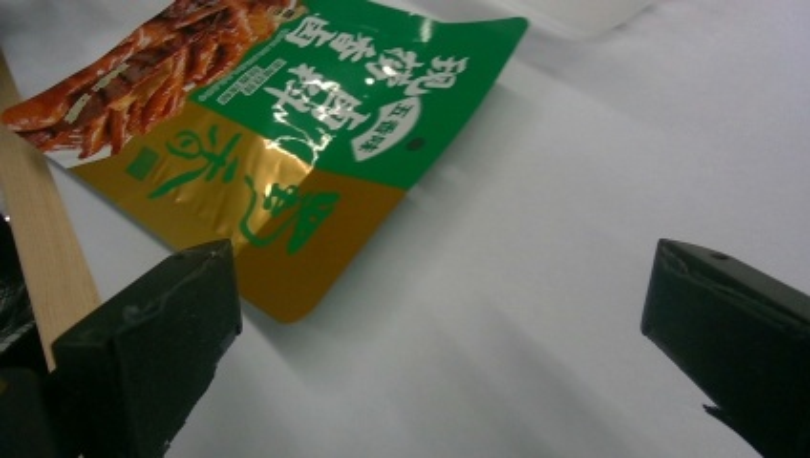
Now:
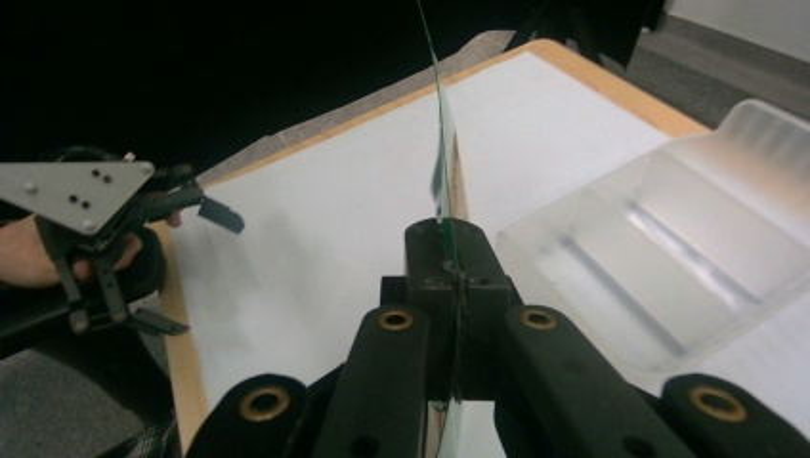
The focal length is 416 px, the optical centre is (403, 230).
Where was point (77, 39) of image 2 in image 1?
out of view
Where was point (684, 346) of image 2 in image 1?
out of view
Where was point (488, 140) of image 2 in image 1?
out of view
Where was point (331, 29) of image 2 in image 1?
out of view
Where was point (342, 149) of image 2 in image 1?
out of view
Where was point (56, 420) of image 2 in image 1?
out of view
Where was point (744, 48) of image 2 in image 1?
out of view
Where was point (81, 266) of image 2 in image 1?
out of view
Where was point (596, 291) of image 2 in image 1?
out of view
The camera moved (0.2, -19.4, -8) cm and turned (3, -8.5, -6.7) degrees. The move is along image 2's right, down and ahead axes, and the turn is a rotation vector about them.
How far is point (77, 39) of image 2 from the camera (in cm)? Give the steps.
Same point in image 1: out of view, so can't triangulate
Depth by eye ~ 83.5 cm
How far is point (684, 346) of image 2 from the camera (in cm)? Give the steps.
Same point in image 1: out of view, so can't triangulate
Depth by eye ~ 30.1 cm
